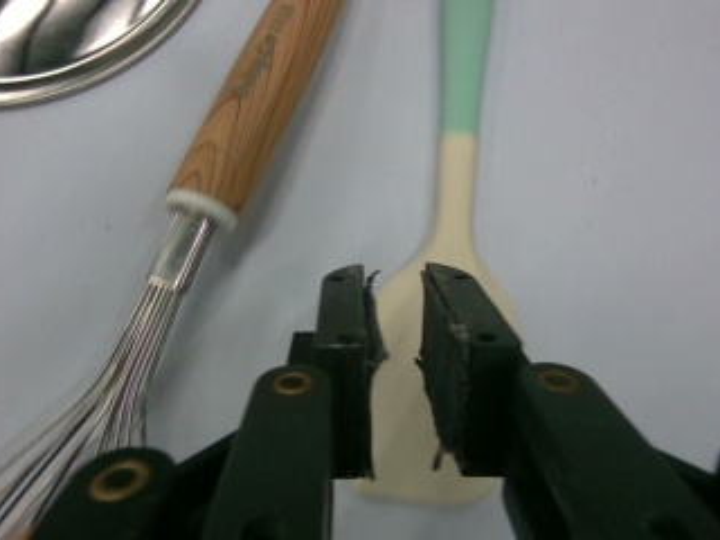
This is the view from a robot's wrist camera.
<question>Are the camera and the spatula separated by more than 77 millimeters? (Y/N)</question>
<answer>Y</answer>
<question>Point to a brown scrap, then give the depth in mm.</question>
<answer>I can't find the brown scrap in this picture.</answer>
<question>Point to the whisk.</question>
<answer>[214, 145]</answer>
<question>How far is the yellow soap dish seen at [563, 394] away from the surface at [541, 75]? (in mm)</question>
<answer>I don't see the yellow soap dish anywhere in the frame.</answer>
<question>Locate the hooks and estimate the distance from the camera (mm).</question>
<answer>I can't see the hooks here.</answer>
